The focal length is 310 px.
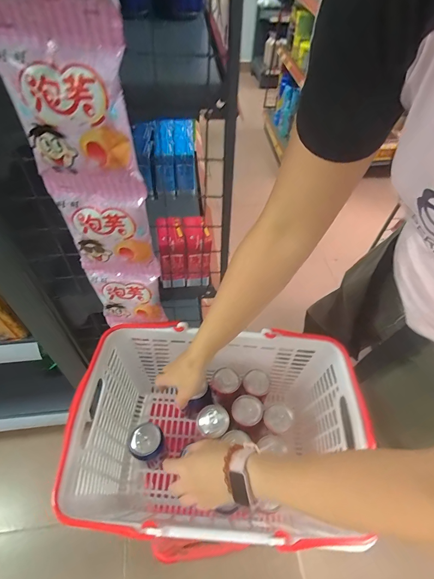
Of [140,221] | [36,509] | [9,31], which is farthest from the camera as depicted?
[36,509]

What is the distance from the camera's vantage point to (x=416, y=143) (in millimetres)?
244

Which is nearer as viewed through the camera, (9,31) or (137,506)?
(9,31)

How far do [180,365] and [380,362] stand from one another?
340mm

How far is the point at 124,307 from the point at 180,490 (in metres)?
0.29

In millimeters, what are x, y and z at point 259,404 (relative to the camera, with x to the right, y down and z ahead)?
(76, 207, 553)

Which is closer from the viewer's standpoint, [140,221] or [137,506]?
[140,221]

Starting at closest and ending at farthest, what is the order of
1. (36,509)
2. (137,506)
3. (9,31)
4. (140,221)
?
(9,31) < (140,221) < (137,506) < (36,509)

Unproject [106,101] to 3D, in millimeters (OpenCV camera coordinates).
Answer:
(-98, -164, 283)

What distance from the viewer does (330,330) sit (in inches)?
30.27

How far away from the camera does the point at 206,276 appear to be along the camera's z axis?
56.3 cm

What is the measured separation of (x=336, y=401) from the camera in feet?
1.76

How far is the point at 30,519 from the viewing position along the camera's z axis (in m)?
0.95

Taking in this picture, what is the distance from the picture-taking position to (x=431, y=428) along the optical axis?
18.39 inches

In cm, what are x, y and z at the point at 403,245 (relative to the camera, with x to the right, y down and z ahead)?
(23.2, -5.4, 40.0)

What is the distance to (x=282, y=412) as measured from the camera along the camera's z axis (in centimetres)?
55.1

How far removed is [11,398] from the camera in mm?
990

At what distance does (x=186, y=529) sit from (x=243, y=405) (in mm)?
218

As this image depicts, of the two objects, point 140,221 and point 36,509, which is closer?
point 140,221

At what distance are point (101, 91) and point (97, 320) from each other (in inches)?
17.50

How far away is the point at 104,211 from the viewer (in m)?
0.38

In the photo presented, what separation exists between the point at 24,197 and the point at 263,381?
19.15 inches

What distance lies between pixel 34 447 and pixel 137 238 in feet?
3.29
